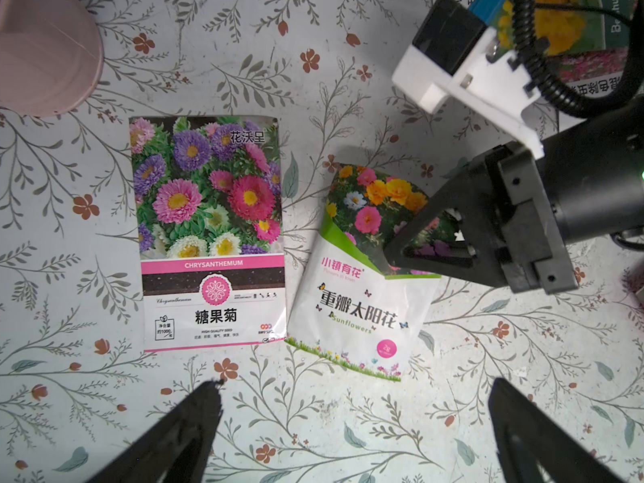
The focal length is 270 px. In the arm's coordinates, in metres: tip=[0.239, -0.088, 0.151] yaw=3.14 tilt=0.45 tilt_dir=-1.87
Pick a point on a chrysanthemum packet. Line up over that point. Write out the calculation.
Chrysanthemum packet: at (205, 163)
Spot straight below the gripper: (325, 296)
Error right in the picture: about -0.096 m
Error up in the picture: about 0.105 m
Picture right, in the arm's axes = (cos(yaw), sin(yaw)) = (cos(3.14), sin(3.14)) = (-1.000, 0.002)
Picture up, in the arm's axes = (-sin(yaw), cos(yaw)) = (-0.002, -1.000)
Move = error right * picture right + error up * picture up = -0.096 * (-1.000, 0.002) + 0.105 * (-0.002, -1.000) = (0.096, -0.105) m
Goal = tip + move = (0.239, -0.088) + (0.096, -0.105) = (0.335, -0.193) m
Distance to move = sqrt(0.096^2 + (-0.105)^2) = 0.142 m
Already lined up (within 0.02 m)? 0.142 >= 0.02, so no
